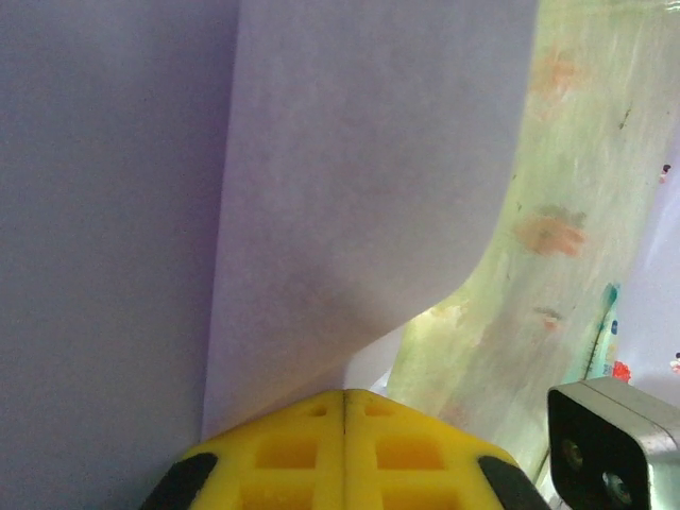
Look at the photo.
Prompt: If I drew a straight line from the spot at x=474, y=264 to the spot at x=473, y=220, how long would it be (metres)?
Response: approx 0.017 m

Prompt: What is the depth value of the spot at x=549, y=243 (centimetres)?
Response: 20.6 cm, roughly.

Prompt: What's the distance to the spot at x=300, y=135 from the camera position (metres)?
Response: 0.071 m from the camera.

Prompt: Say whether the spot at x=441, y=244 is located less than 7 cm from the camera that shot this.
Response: No.

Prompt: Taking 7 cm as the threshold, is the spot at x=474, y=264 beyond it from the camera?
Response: Yes.

